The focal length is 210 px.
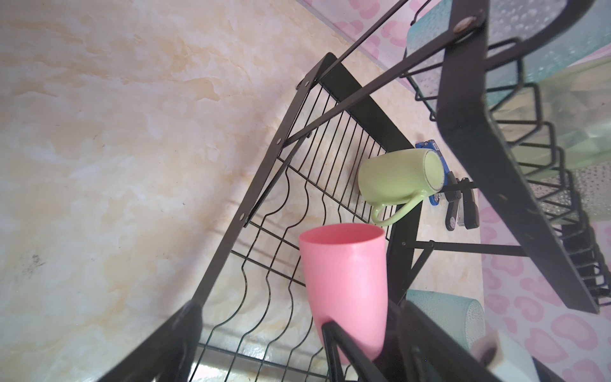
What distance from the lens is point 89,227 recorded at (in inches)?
7.98

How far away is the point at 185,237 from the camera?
0.243 m

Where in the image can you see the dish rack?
(259, 178)

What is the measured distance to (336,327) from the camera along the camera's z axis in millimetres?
175

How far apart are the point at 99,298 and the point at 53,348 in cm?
4.3

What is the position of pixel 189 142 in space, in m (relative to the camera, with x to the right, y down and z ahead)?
(-0.129, -0.055, 0.258)

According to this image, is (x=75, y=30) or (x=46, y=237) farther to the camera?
(x=75, y=30)

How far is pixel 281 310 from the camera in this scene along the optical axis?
0.292 meters

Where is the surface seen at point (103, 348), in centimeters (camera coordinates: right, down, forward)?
(-18.0, 13.7, 19.8)

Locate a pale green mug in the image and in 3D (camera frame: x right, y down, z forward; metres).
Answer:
(400, 177), at (0.149, -0.019, 0.309)

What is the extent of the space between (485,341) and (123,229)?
33.4 cm

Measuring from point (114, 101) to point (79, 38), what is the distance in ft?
0.207

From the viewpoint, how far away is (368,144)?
422 millimetres

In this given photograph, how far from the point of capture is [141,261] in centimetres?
22.0

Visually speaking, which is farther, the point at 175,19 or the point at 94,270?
the point at 175,19

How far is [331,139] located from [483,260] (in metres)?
0.697

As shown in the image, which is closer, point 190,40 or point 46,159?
point 46,159

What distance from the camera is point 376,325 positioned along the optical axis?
17.7cm

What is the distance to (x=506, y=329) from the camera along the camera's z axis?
2.034ft
